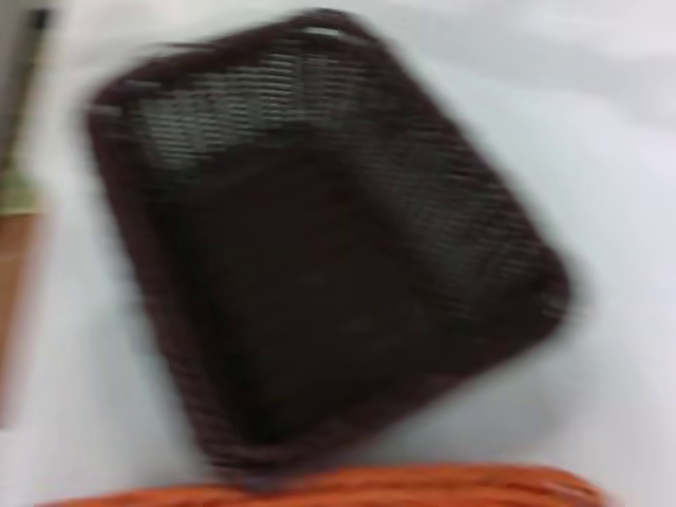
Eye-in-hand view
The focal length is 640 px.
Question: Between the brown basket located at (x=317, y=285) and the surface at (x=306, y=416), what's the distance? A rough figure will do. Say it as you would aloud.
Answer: ninety-eight millimetres

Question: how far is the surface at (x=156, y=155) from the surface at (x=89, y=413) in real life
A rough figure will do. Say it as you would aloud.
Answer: two hundred two millimetres

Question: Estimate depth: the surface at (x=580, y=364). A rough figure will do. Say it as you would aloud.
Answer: four hundred twenty-one millimetres

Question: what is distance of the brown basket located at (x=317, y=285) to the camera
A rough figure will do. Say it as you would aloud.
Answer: four hundred fifty-nine millimetres

